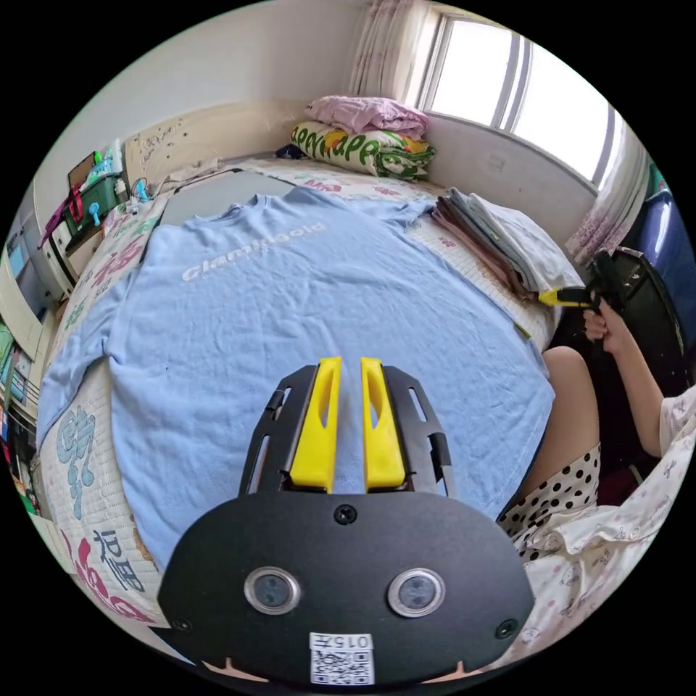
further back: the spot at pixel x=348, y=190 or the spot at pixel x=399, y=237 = spot at pixel x=348, y=190
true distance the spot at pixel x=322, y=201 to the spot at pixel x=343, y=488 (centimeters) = 87.1
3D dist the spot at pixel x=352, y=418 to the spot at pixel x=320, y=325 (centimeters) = 17.0
